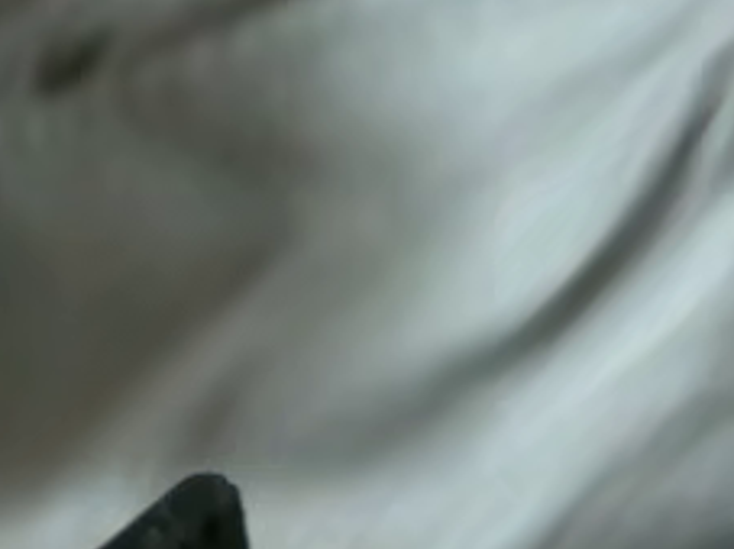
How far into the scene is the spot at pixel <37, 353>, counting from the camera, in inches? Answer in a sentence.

The spot at pixel <37, 353> has a depth from the camera of 7.4 in.

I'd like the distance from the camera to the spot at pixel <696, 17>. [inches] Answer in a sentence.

The spot at pixel <696, 17> appears at a camera distance of 8.5 in.

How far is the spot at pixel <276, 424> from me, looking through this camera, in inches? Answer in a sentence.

Relative to the camera, the spot at pixel <276, 424> sits at a depth of 7.7 in.

